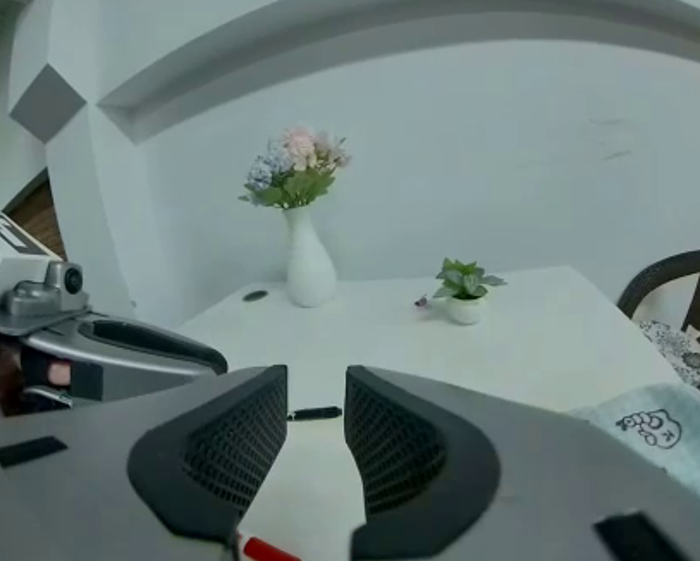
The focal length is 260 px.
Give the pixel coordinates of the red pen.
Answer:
(272, 556)

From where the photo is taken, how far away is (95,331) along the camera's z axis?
0.122 metres

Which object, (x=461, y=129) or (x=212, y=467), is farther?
(x=461, y=129)

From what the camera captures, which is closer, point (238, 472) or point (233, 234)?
point (238, 472)

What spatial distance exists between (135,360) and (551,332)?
42.0 centimetres

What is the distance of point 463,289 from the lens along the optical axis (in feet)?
1.158

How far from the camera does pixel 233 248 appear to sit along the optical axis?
0.781m

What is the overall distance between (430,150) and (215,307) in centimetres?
68.3

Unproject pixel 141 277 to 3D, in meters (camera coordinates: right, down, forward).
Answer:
(-0.709, 0.014, 0.731)

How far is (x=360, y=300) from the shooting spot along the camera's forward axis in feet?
1.697

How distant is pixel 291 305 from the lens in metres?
0.539

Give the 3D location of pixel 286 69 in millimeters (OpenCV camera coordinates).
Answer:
(-167, -588, 565)

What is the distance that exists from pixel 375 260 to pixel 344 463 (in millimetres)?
588

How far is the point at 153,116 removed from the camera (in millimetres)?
630

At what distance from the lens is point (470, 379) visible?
0.910ft

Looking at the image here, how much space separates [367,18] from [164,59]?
0.591 meters

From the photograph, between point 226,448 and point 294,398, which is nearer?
point 226,448

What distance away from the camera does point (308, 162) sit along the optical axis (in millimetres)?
373
